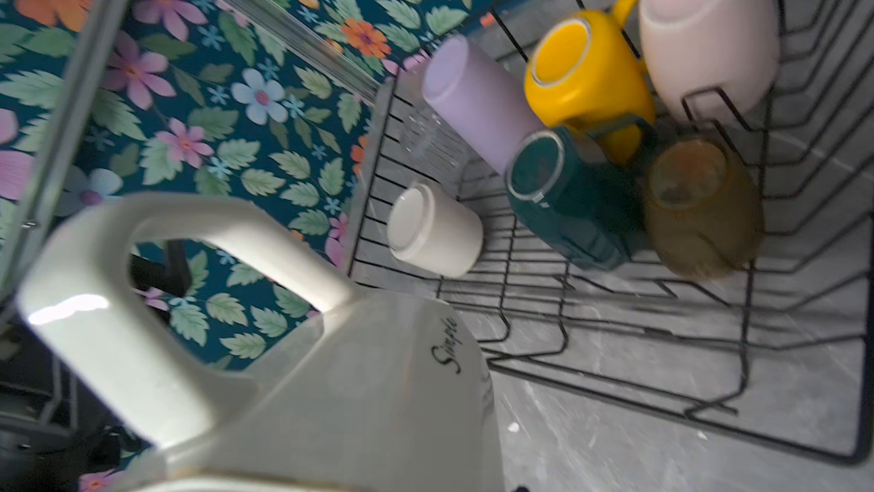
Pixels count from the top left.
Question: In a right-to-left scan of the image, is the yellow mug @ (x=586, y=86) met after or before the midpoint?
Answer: before

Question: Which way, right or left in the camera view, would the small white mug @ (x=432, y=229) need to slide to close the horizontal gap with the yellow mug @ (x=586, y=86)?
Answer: right

